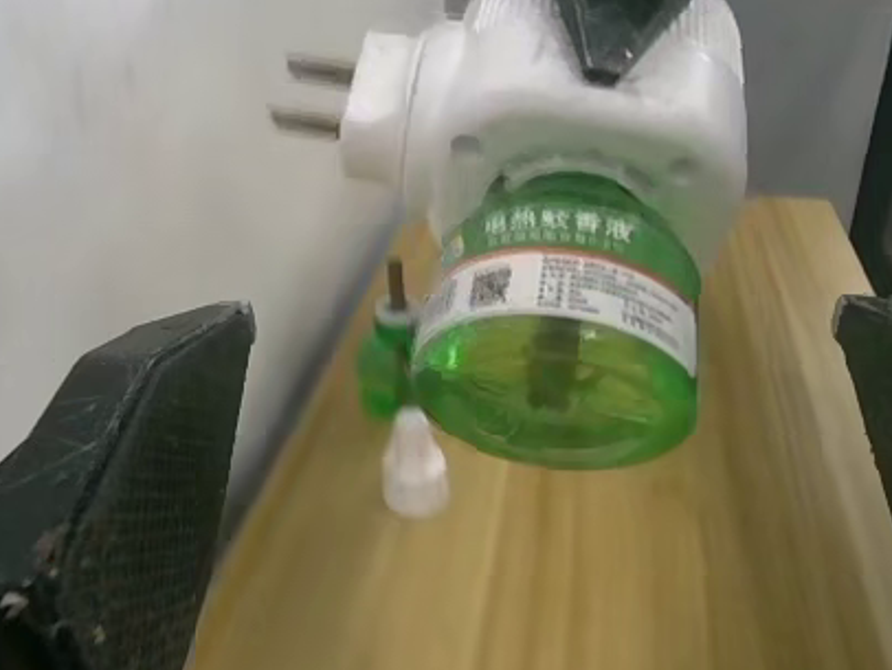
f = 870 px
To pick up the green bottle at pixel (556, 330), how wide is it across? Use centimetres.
3.7 centimetres.
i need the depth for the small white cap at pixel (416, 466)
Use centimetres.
31.3 centimetres.
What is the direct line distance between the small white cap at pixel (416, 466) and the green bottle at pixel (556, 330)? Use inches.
8.5 inches.
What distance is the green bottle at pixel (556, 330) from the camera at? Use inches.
4.3 inches.
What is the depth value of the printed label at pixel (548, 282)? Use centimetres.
11.2 centimetres.
